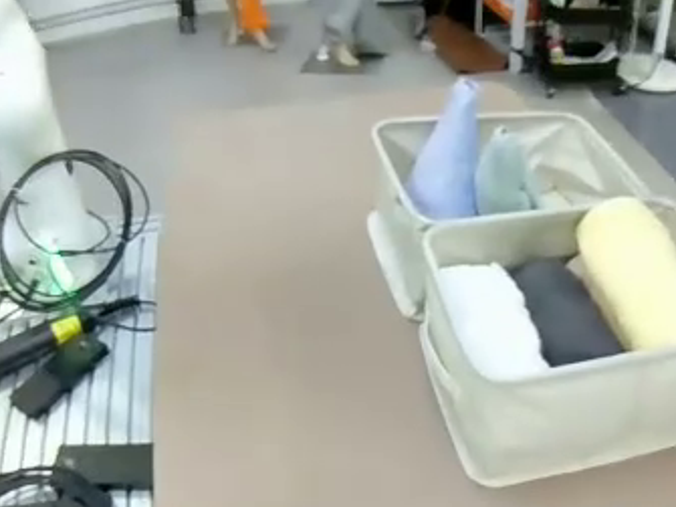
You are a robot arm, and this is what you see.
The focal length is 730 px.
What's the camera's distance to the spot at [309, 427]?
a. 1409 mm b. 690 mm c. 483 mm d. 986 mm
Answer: b.
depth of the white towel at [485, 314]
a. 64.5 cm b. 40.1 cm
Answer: a.
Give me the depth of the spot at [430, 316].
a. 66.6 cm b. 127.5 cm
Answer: a.
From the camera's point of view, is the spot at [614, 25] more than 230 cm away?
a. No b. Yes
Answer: b.
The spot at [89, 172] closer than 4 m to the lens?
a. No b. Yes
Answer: b.
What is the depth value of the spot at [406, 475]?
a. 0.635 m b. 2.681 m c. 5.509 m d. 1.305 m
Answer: a.
